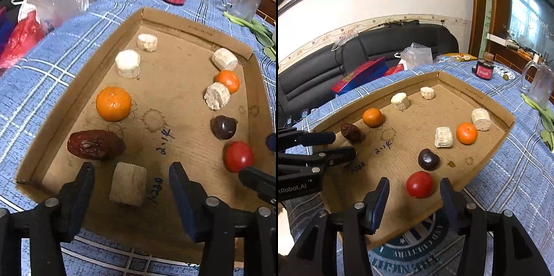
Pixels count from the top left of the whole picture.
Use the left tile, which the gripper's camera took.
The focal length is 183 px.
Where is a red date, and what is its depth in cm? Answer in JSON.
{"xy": [93, 145], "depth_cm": 14.0}
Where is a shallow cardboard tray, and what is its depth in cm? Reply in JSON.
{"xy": [192, 28], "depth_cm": 26.0}
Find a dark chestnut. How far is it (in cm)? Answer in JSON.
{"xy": [223, 126], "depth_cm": 17.1}
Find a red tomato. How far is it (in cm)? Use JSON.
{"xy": [238, 155], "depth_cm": 15.0}
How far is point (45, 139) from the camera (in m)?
0.135
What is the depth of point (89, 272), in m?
0.101
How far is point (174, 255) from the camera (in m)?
0.093
